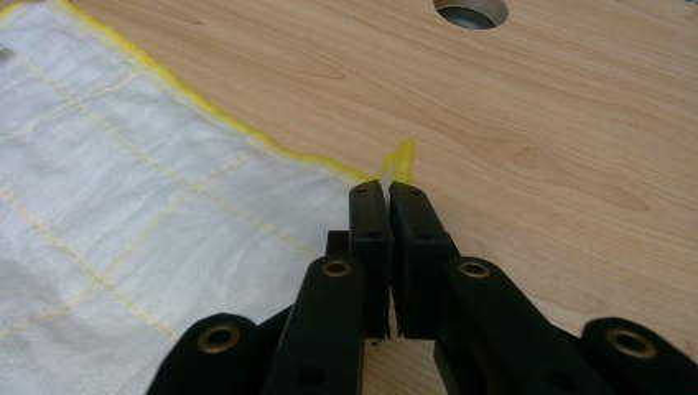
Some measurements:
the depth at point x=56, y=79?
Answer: About 19.1 cm.
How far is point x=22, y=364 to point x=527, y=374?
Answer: My estimate is 16.2 cm.
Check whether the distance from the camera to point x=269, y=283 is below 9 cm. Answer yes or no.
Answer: No.
